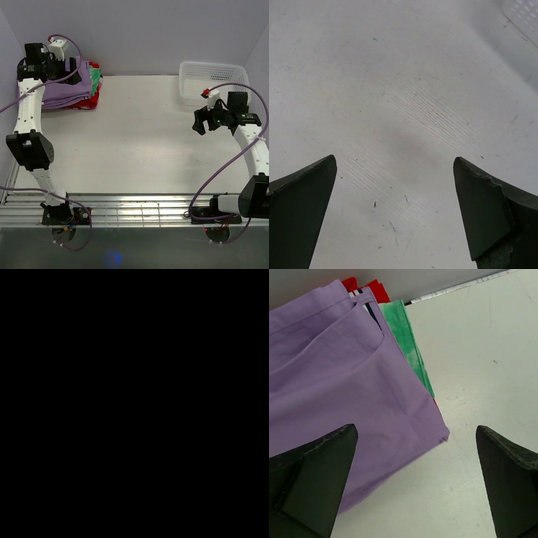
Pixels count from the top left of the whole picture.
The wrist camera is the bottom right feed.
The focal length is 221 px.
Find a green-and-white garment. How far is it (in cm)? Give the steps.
Pixel: (408, 342)
Edge pixels: (390, 303), (431, 385)
Apparent span = sqrt((431 - 390)^2 + (385 - 303)^2) = 92 px
Real span ≈ 12.9 cm
Depth = focal length * real span / apparent span = 221 * 12.9 / 92 = 31.0 cm
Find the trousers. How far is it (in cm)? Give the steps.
Pixel: (333, 381)
Edge pixels: (271, 310), (374, 489)
Apparent span = sqrt((374 - 271)^2 + (489 - 310)^2) = 207 px
Real span ≈ 22.6 cm
Depth = focal length * real span / apparent span = 221 * 22.6 / 207 = 24.1 cm
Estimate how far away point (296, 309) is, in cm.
23.2
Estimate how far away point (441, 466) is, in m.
0.392
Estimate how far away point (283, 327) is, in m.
0.237
